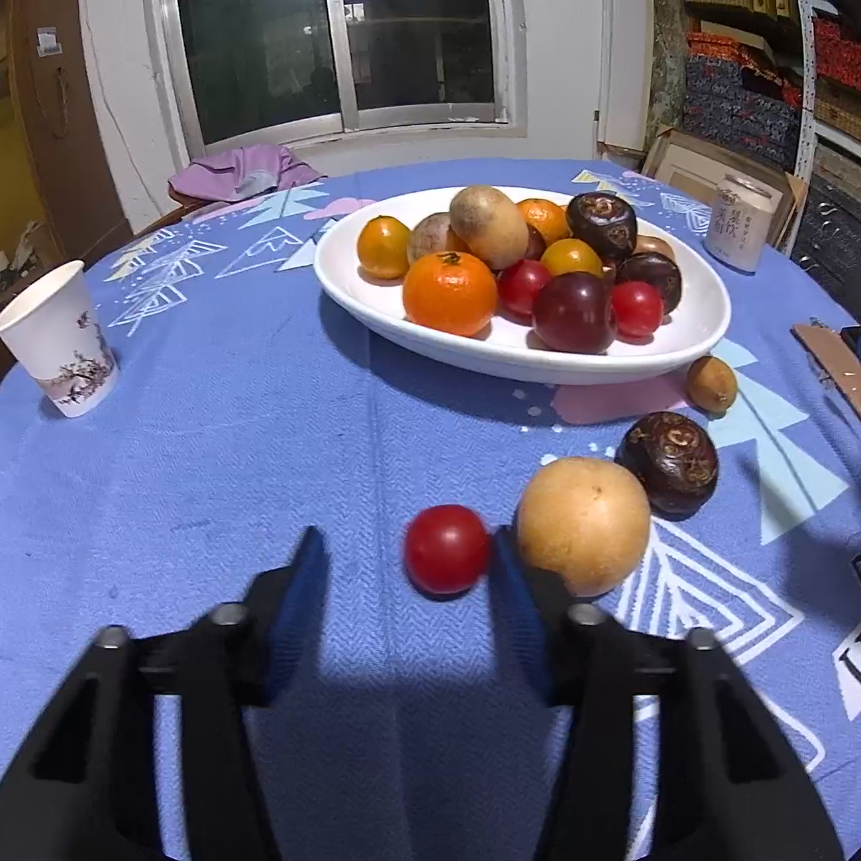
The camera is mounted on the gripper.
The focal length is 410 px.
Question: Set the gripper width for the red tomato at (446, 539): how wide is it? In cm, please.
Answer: 2.5

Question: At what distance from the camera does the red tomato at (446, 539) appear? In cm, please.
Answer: 11.0

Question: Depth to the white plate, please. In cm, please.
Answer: 18.0

